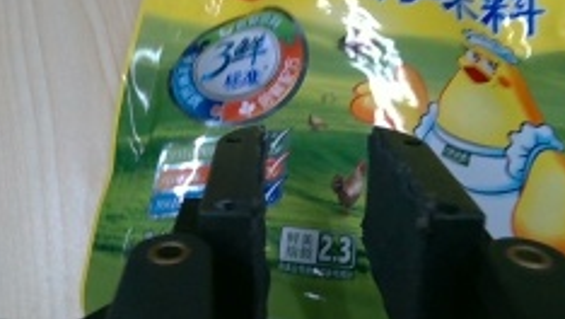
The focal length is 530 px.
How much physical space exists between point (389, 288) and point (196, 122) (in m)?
0.078

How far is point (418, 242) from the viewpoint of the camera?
0.246 ft

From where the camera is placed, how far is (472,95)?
5.71 inches

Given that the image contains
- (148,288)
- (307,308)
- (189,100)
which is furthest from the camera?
(189,100)

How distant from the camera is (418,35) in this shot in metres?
0.151

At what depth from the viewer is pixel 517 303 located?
61 millimetres

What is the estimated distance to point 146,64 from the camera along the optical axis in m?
0.161

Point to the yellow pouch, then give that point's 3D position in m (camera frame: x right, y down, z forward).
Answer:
(382,105), at (0.027, -0.015, 0.142)

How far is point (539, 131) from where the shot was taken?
0.471 feet

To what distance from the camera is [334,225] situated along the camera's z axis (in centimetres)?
13.1

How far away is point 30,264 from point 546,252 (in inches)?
5.39

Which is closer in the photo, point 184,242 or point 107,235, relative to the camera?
point 184,242

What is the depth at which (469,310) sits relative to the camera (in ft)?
0.250

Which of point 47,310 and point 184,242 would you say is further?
point 47,310

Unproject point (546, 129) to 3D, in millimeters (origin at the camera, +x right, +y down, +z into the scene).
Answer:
(72, -8, 144)

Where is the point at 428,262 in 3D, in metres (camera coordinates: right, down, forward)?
(0.020, 0.014, 0.075)

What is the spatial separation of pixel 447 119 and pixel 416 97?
0.010m

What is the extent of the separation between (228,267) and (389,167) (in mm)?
32
